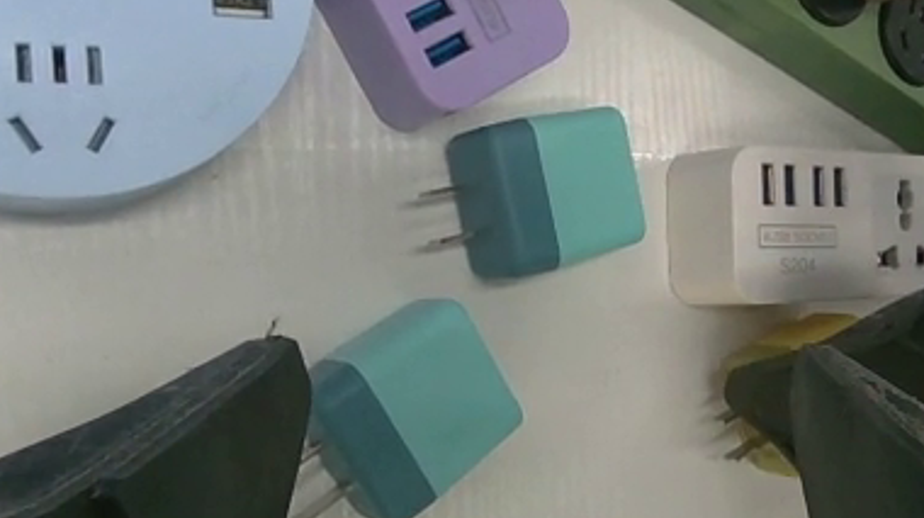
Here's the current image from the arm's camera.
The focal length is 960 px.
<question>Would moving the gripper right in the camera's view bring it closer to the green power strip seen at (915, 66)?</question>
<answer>yes</answer>
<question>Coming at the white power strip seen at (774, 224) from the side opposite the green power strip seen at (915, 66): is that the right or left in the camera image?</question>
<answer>left</answer>
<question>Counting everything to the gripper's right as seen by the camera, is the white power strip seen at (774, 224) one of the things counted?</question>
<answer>yes</answer>
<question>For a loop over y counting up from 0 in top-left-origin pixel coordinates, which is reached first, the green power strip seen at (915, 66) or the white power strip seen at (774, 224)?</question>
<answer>the green power strip</answer>
